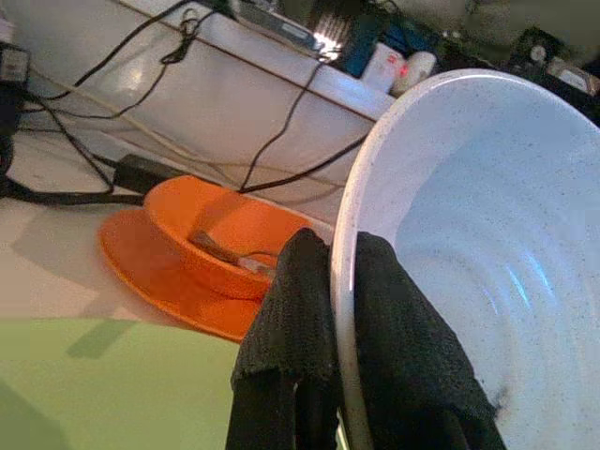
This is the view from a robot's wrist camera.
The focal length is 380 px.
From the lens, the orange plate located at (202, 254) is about 295 millimetres away.
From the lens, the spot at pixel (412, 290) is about 69 millimetres away.
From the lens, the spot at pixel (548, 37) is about 738 millimetres away.
